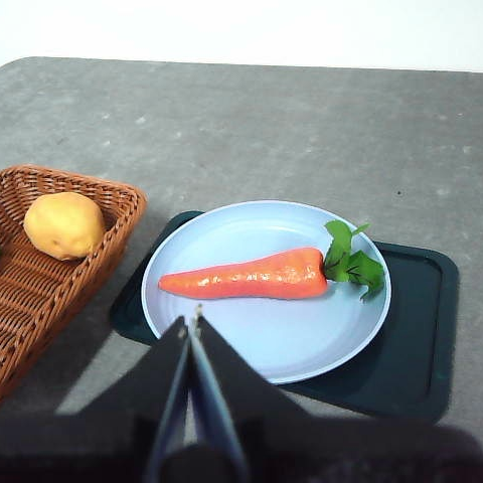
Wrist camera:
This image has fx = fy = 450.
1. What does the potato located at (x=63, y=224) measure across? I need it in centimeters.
Around 7.5 cm, I'd say.
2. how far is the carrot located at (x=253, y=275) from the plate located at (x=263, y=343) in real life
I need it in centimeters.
Looks like 5.5 cm.
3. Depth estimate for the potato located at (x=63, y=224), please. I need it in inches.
Looks like 15.8 in.
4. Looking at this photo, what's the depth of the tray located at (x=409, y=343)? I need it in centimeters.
Looks like 34.1 cm.
